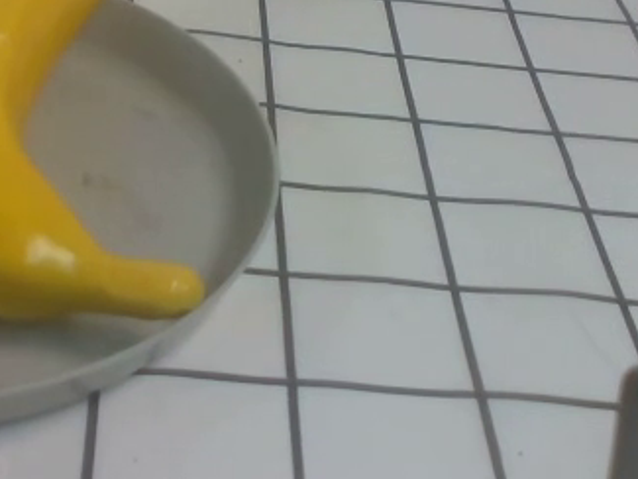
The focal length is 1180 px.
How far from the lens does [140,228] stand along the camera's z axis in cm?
31.9

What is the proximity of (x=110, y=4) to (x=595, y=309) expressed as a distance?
17.2cm

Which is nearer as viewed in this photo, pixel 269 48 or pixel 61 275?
pixel 61 275

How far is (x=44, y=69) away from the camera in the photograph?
320 millimetres

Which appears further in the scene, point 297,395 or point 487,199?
point 487,199

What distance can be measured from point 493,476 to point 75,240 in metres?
0.113

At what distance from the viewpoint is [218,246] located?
318 millimetres

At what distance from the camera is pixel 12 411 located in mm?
258

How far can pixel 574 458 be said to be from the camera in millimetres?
294

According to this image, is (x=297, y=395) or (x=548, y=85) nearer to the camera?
(x=297, y=395)

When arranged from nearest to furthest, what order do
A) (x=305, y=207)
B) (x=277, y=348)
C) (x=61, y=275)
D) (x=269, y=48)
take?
(x=61, y=275)
(x=277, y=348)
(x=305, y=207)
(x=269, y=48)

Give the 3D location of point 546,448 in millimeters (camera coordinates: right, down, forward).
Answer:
(55, 51, 294)

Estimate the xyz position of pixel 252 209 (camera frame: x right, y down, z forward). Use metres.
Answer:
(-0.018, -0.008, 0.323)

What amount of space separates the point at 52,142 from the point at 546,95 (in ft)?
0.576

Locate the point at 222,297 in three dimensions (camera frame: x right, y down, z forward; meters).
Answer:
(-0.025, 0.015, 0.311)

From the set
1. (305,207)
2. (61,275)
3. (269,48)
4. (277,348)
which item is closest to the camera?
(61,275)

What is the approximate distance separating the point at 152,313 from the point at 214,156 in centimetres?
8.2

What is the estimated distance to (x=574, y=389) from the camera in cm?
31.1

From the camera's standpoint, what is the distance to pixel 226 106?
0.351 metres

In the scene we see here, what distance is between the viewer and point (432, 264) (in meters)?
0.338

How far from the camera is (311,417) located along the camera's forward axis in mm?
286

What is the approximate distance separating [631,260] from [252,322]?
12.0 centimetres

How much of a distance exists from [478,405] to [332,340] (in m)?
0.040
